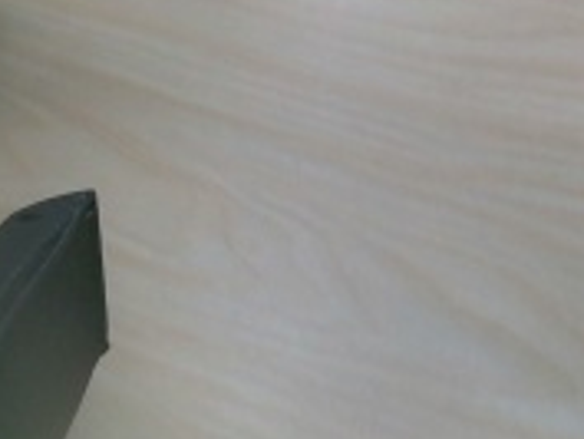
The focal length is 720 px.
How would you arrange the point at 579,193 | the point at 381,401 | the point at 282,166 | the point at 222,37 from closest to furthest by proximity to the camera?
1. the point at 381,401
2. the point at 579,193
3. the point at 282,166
4. the point at 222,37

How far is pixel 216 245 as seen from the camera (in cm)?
23.5

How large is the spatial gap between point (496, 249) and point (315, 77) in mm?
98

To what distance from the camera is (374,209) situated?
0.764ft

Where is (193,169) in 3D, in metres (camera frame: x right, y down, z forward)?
(-0.035, -0.018, 0.255)

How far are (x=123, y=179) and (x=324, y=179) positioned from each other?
74mm

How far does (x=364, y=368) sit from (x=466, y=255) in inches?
1.84

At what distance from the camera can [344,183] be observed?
24.1 cm

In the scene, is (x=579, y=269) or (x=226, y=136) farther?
(x=226, y=136)

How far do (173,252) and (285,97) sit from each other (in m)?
0.07

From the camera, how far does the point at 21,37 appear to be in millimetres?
317

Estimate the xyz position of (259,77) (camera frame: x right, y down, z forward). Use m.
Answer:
(-0.013, -0.055, 0.276)

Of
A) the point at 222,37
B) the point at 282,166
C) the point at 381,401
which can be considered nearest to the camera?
the point at 381,401

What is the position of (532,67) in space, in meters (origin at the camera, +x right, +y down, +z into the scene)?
(0.086, -0.055, 0.254)

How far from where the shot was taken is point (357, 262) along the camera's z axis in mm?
223

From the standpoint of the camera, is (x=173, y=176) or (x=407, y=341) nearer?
(x=407, y=341)

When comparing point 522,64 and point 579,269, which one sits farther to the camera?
point 522,64

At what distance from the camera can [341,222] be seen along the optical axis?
232 millimetres

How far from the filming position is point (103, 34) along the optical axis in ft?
1.01

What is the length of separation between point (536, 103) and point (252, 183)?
0.333 feet

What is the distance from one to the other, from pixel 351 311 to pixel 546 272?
0.06 m

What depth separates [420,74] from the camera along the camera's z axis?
262mm

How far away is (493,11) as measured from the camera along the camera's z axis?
27.4 cm
